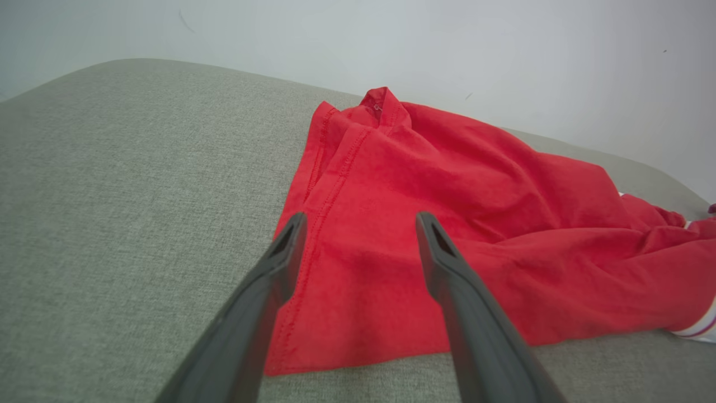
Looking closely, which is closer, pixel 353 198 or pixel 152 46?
pixel 353 198

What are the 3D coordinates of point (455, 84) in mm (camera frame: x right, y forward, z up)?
(217, 587, 237)

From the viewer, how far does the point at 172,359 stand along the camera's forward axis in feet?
0.397

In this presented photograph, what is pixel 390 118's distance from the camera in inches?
9.87

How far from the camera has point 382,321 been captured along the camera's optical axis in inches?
5.80

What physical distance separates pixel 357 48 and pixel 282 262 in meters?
0.550

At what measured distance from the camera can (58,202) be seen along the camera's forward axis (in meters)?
0.158

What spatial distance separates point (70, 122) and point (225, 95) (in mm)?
135

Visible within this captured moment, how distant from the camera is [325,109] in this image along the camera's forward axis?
24.9cm

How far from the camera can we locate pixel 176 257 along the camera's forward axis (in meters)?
0.150

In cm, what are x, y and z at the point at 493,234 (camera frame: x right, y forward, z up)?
(10.0, 19.5, -2.9)

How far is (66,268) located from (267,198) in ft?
0.366

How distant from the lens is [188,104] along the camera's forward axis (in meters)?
0.268

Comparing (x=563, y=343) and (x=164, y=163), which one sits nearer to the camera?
(x=563, y=343)

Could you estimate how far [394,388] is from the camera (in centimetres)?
13.3

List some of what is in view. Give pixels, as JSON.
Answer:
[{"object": "red hem", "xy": [310, 252]}]

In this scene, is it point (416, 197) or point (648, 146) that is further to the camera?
point (648, 146)

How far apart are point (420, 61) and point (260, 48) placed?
0.320 metres
